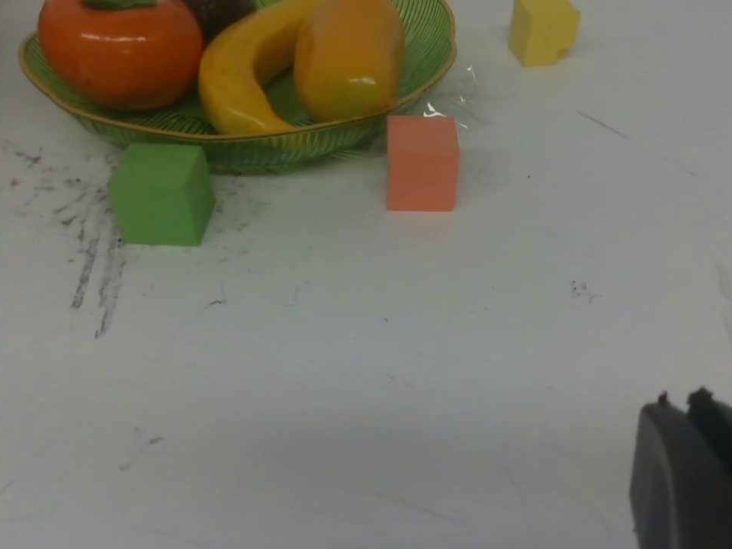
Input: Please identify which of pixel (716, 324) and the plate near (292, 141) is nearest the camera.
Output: pixel (716, 324)
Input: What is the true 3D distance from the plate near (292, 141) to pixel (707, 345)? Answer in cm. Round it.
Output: 22 centimeters
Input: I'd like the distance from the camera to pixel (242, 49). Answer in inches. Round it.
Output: 16 inches
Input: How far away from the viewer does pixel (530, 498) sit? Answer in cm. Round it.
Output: 24 centimeters
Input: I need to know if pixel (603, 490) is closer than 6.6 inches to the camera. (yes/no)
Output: no
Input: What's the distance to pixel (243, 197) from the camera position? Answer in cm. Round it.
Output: 37 centimeters
